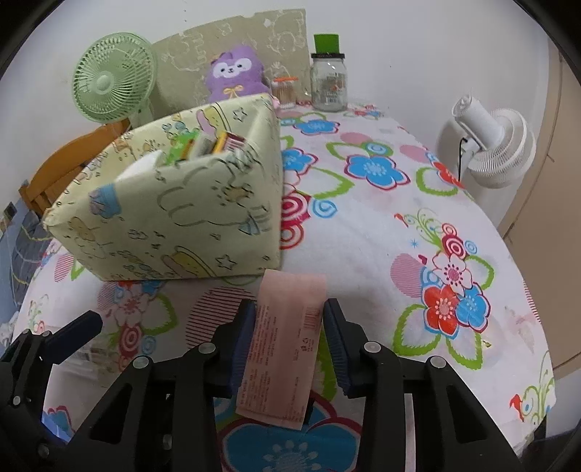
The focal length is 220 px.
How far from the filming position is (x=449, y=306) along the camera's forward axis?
130 mm

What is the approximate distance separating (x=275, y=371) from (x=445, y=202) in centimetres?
23.6

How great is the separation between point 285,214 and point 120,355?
0.194 metres

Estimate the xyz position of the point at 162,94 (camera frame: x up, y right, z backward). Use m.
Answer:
(0.441, -0.360, -0.449)

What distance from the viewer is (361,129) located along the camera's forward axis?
0.338m

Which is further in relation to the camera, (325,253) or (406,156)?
(406,156)

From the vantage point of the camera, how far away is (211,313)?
0.486ft

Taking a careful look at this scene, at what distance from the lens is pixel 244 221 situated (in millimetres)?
119

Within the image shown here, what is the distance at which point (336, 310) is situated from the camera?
10.4 centimetres

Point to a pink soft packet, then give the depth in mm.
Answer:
[286,344], 117 mm

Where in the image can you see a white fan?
(490,145)

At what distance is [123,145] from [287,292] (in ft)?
0.841

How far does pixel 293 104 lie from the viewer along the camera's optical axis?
46.3 centimetres

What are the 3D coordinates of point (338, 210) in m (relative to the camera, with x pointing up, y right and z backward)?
(0.036, 0.046, -0.203)

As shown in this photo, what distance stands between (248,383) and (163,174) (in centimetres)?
11.8

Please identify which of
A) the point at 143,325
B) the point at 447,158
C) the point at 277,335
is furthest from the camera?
the point at 447,158

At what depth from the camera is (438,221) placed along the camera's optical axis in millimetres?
184

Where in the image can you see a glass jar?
(328, 85)

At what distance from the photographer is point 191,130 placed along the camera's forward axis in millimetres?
203

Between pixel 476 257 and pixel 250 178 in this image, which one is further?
pixel 476 257
